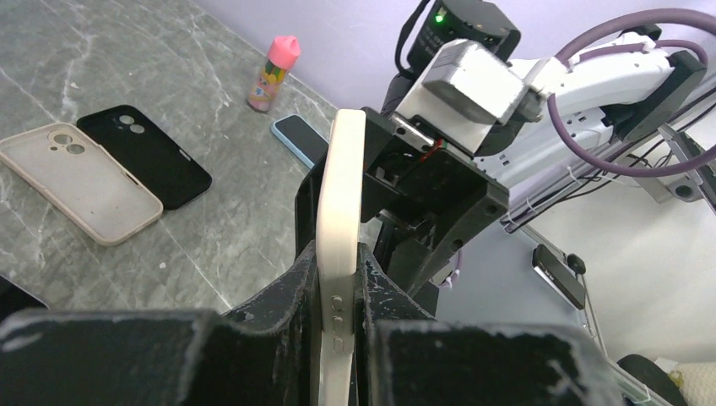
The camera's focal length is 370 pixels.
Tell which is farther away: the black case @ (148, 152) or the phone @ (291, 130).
Farther: the phone

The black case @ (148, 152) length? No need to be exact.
Best guess, 16 cm.

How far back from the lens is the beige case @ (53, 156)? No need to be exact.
It's 38 cm away.

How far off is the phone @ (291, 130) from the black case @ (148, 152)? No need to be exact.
Approximately 23 cm.

